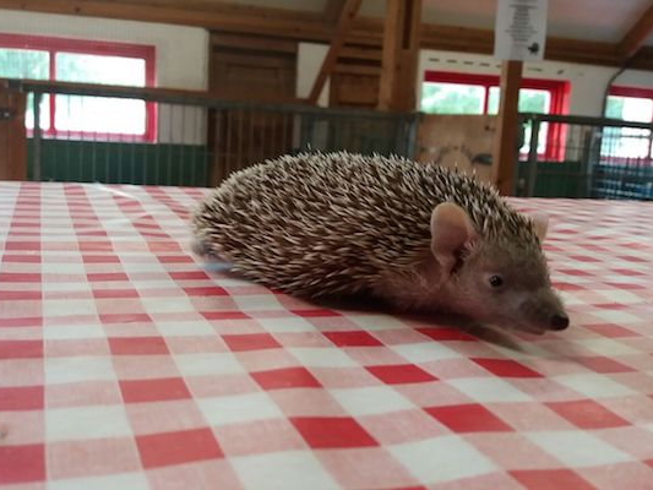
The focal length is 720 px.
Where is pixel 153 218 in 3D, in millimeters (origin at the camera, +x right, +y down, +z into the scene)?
(-352, -54, 1466)

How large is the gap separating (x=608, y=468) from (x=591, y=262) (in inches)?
32.6

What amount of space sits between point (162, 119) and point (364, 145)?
8.26 ft

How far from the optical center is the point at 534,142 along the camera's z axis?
317 cm

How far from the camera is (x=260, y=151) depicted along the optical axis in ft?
19.6

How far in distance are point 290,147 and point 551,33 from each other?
113 inches

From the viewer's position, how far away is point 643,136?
4398 mm

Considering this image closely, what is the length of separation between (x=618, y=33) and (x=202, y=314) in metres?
7.14

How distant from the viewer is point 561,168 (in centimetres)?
575

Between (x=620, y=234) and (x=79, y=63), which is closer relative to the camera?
(x=620, y=234)

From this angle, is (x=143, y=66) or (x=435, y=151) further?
(x=143, y=66)

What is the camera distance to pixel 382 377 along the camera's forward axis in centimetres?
60

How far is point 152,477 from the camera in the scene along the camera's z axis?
41cm

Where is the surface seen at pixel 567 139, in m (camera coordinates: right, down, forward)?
(2.17, -0.95, 6.43)

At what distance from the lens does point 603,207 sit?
7.07 feet

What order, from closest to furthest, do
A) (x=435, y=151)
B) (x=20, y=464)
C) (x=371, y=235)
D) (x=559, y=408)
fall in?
1. (x=20, y=464)
2. (x=559, y=408)
3. (x=371, y=235)
4. (x=435, y=151)

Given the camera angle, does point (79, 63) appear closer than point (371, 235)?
No

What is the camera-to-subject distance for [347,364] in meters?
0.63

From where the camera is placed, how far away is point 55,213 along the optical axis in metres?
1.44

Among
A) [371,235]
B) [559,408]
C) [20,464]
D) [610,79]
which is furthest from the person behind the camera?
[610,79]

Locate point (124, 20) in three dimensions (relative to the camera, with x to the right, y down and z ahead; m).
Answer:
(-1.61, -1.79, 5.73)

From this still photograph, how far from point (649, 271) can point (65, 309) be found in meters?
0.92

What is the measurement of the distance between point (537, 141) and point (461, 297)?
2598 millimetres
